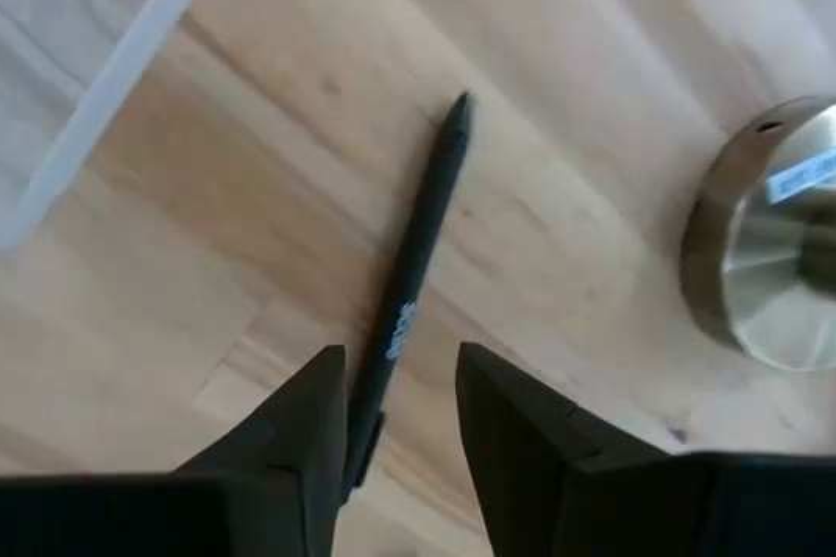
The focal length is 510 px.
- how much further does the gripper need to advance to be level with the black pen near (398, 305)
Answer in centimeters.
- approximately 5.1 centimeters
